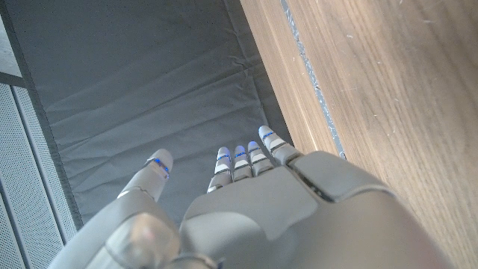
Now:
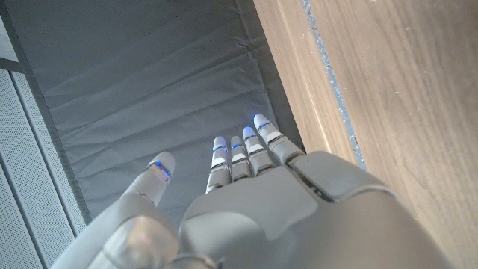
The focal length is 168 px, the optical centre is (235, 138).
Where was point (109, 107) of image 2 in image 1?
[109, 122]
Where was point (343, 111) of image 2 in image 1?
[332, 129]
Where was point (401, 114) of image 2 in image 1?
[381, 135]
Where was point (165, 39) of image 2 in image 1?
[165, 57]
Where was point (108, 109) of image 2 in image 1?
[108, 124]
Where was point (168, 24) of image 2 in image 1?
[168, 44]
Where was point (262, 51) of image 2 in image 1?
[257, 69]
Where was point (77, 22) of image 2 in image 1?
[81, 42]
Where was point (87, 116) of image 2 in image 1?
[87, 131]
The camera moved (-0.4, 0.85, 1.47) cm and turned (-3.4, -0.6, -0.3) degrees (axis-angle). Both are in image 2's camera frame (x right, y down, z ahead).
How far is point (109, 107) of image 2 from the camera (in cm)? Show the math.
Match in image 1: (109, 122)
Lens distortion: small
With the camera's turn undone = (109, 122) rotated by (3.4, 0.6, 0.3) degrees = (111, 111)
Shift in y = 111 - 107 = 4 px, too small to triangulate
Depth by eye ≈ 57.6 cm
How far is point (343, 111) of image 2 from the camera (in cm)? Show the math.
Match in image 1: (332, 129)
Lens distortion: small
With the camera's turn undone = (332, 129) rotated by (3.4, 0.6, 0.3) degrees = (335, 119)
Shift in x = 335 - 343 = -8 px, too small to triangulate
Depth by eye ≈ 27.1 cm
